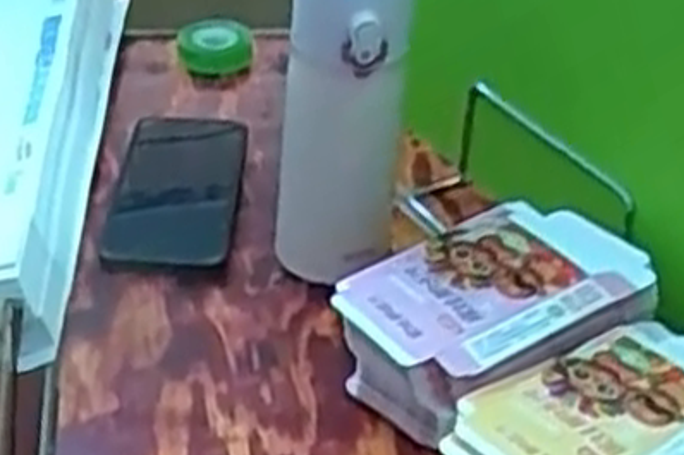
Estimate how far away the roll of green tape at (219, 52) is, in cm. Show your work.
Opposite edges: (176, 49), (254, 49)
Physical span across the line of sight ≈ 6.0 cm
Span in pixels = 254 - 176 = 78 px
Focal length ≈ 1290 px
Distance = focal length · physical span / span in pixels = 1290 · 6.0 / 78 = 99.2 cm
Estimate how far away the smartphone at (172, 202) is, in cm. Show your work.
Opposite edges: (172, 117), (173, 269)
Physical span across the line of sight ≈ 9.9 cm
Span in pixels = √((173 - 172)² + (269 - 117)²) = 152 px
Distance = focal length · physical span / span in pixels = 1290 · 9.9 / 152 = 84.0 cm
